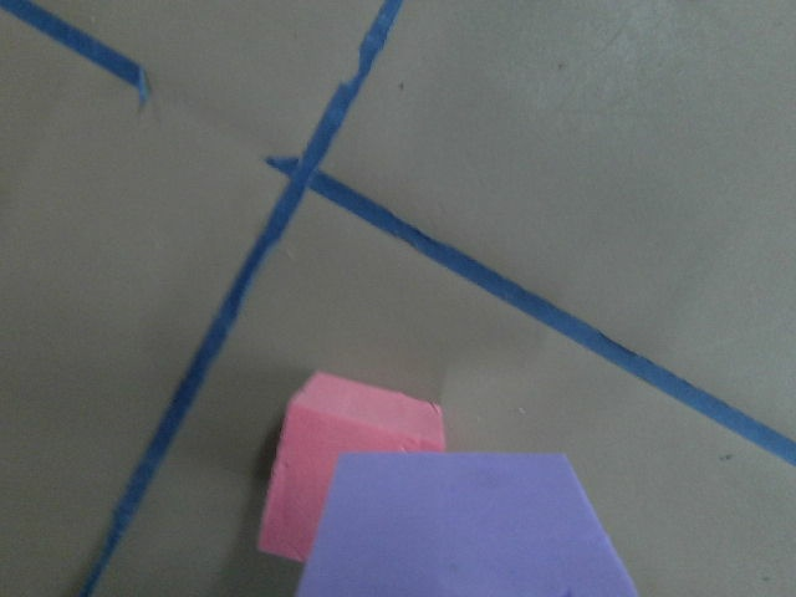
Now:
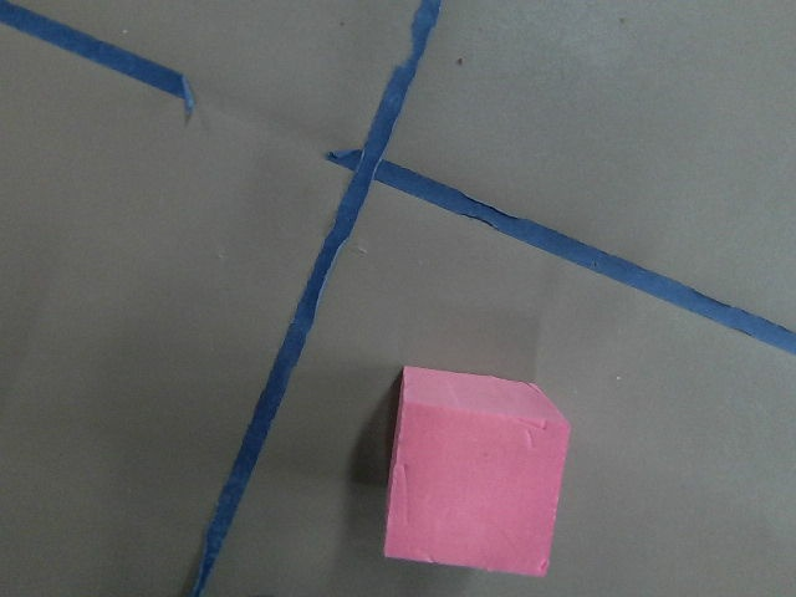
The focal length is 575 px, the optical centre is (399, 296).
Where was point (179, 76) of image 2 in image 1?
[137, 67]
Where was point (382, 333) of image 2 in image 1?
[299, 337]
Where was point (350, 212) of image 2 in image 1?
[282, 217]
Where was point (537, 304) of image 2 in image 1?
[451, 327]
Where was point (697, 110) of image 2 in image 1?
[625, 160]
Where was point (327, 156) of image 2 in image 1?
[267, 160]
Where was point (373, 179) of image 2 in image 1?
[307, 187]
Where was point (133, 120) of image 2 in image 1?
[88, 105]
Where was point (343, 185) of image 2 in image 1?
[279, 190]
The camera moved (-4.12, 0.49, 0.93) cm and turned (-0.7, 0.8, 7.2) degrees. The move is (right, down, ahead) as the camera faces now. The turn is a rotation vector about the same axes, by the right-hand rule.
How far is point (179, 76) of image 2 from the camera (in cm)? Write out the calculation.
Same point in image 1: (137, 67)
Lens distortion: small
With the camera's turn undone = (137, 67) rotated by (0.7, -0.8, -7.2) degrees = (99, 93)
Parallax in x = 99 − 179 = -80 px
Pixels from centre = 99 − 399 = -300 px
Depth = (focal length × move right − pixels from centre × move ahead) / parallax = (575 × (-4.12) − (-300) × 0.93) / (-80) = (-2369 − (-279)) / (-80) = -2090 / (-80) = 26.1 cm
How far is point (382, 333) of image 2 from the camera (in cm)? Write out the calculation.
Same point in image 1: (299, 337)
Lens distortion: small
With the camera's turn undone = (299, 337) rotated by (0.7, -0.8, -7.2) degrees = (296, 343)
Parallax in x = 296 − 382 = -86 px
Pixels from centre = 296 − 399 = -103 px
Depth = (focal length × move right − pixels from centre × move ahead) / parallax = (575 × (-4.12) − (-103) × 0.93) / (-86) = (-2369 − (-95.79)) / (-86) = -2273.21 / (-86) = 26.4 cm
